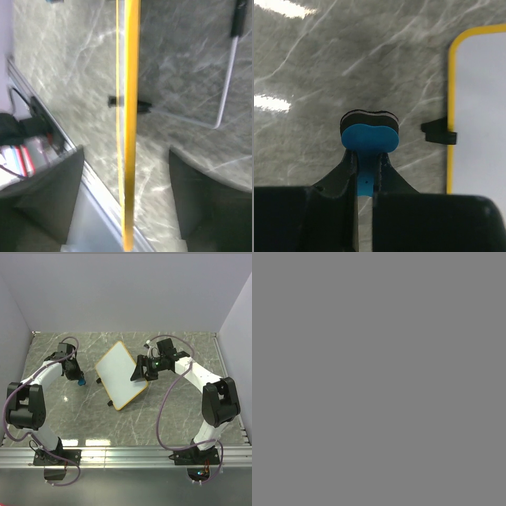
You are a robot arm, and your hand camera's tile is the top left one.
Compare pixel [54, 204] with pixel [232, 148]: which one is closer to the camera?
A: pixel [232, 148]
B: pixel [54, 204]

B

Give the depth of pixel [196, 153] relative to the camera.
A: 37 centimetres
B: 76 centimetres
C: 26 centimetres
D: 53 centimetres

C

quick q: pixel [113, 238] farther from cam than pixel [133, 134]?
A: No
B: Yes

B

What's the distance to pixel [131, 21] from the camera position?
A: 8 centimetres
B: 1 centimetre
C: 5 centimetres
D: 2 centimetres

A

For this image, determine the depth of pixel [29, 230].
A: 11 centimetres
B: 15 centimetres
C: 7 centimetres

C

